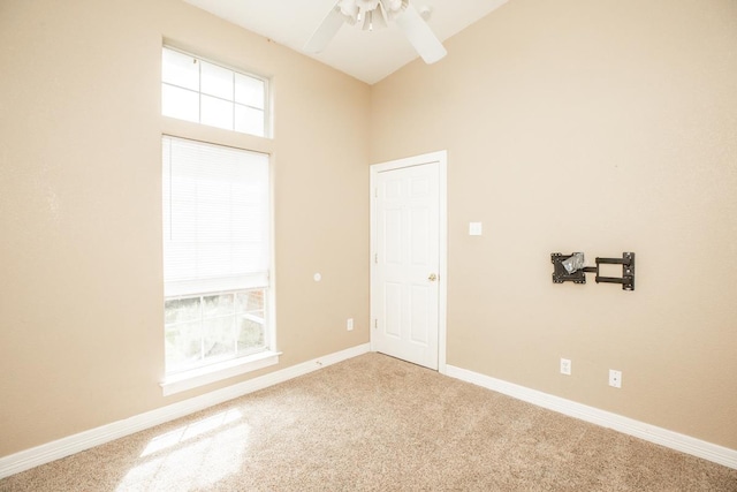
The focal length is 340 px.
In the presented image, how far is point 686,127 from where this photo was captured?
2.10m

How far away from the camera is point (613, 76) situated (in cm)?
236

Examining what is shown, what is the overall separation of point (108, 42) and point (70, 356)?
199 centimetres

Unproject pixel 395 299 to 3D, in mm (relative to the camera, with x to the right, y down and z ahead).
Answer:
(294, 576, 3719)

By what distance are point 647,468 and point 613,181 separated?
5.81ft

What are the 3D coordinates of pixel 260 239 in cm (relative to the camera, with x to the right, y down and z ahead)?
(-95, -6, 303)

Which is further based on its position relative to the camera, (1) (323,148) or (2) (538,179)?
(1) (323,148)

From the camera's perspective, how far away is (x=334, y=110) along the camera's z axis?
353 cm

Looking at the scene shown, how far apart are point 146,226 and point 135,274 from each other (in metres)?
0.34

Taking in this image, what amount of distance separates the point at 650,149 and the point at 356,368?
295 centimetres

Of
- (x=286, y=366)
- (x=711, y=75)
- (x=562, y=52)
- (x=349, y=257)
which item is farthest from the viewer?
(x=349, y=257)

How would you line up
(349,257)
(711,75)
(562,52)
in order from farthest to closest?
1. (349,257)
2. (562,52)
3. (711,75)

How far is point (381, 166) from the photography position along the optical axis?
3.78 metres

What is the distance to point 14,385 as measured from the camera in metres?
1.92

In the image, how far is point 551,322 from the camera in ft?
8.76

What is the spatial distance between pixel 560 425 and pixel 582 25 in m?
2.87

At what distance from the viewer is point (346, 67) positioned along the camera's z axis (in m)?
3.53

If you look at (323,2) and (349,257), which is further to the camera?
(349,257)

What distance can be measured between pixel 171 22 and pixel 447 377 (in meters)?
3.65

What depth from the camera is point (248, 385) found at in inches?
114

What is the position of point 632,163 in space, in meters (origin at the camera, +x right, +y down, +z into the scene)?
(1.77, -0.55, 2.29)

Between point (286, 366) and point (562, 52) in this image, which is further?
point (286, 366)

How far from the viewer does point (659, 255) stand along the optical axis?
220 cm
